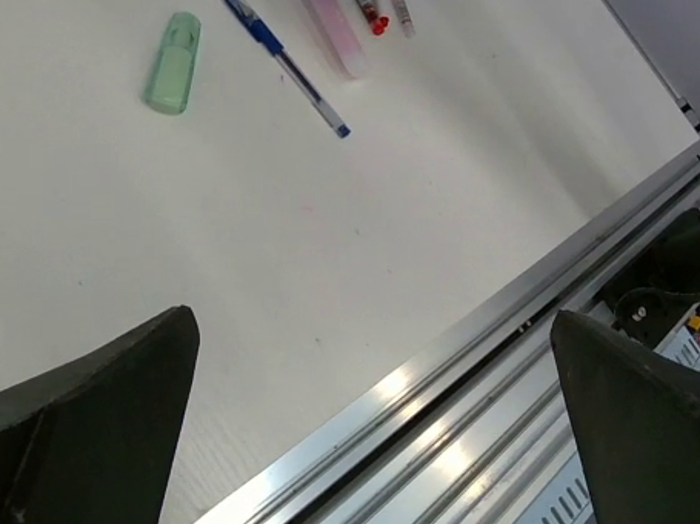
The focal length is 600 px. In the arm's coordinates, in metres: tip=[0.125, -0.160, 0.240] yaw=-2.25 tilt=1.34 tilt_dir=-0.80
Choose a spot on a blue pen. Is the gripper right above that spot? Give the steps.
Blue pen: pixel (240, 8)
Spot straight below the gripper: (198, 439)
Error right in the image ≈ -0.014 m, ignoring height (the point only appears right of the landing spot because of the viewpoint)
Error up in the image ≈ 0.319 m
Image right, in the arm's axes = (cos(yaw), sin(yaw)) = (cos(-2.25), sin(-2.25)) = (-0.628, -0.778)
Image up, in the arm's axes = (-sin(yaw), cos(yaw)) = (0.778, -0.628)
Move = error right · image right + error up · image up = -0.014 · (-0.628, -0.778) + 0.319 · (0.778, -0.628) = (0.257, -0.189) m
Goal = tip + move = (0.125, -0.160) + (0.257, -0.189) = (0.382, -0.349) m
Distance to move = √(0.257² + (-0.189)²) = 0.319 m
Lined up (within 0.02 m)? 0.319 ≥ 0.02, so no
